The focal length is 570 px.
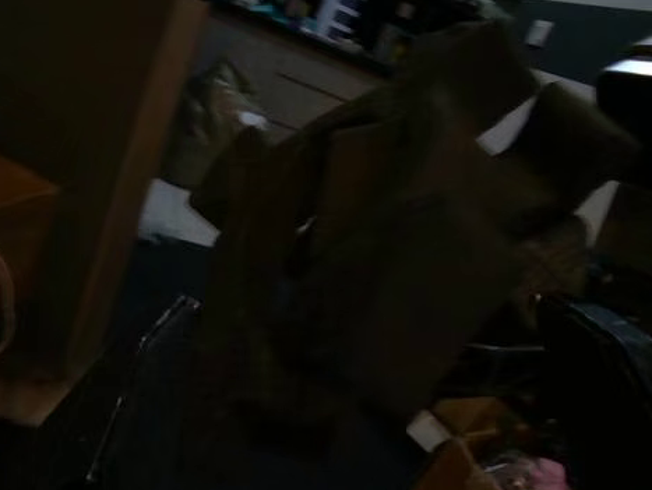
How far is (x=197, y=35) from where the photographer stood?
3.071ft

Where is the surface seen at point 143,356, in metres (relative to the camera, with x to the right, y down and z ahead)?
(-0.026, 0.016, 0.082)

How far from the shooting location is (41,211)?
2.514ft

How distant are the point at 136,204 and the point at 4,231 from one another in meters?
0.33

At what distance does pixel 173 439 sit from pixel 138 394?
0.02 m

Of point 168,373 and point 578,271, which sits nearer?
point 168,373

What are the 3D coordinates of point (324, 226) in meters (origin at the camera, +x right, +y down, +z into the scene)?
(0.000, -0.004, 0.117)

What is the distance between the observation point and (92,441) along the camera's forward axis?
0.07m

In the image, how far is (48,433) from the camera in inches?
2.88

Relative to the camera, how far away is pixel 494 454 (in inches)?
39.23

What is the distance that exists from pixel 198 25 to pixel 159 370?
94.4 cm

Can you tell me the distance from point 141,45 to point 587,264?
36.14 inches

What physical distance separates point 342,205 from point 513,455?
0.98 m

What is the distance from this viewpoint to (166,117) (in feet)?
3.21

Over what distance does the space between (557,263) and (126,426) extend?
0.11 m

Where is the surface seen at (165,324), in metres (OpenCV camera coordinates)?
(-0.025, 0.012, 0.090)

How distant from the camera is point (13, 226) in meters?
0.73

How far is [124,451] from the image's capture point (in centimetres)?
7.2

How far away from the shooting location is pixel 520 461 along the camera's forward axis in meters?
0.95
